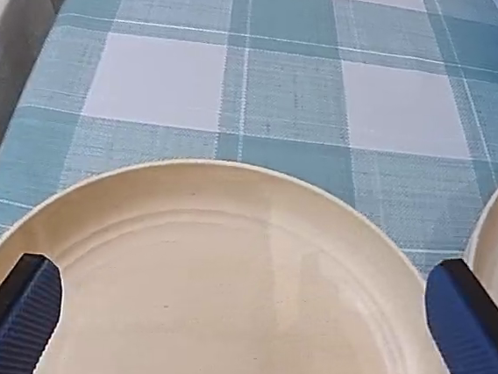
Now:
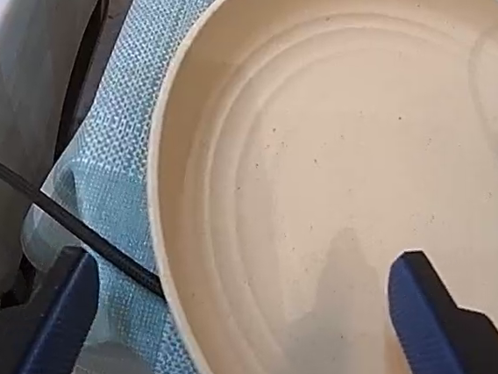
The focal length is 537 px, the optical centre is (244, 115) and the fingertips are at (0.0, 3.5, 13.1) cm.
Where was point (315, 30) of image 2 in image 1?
[91, 244]
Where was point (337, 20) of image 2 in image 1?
[112, 229]
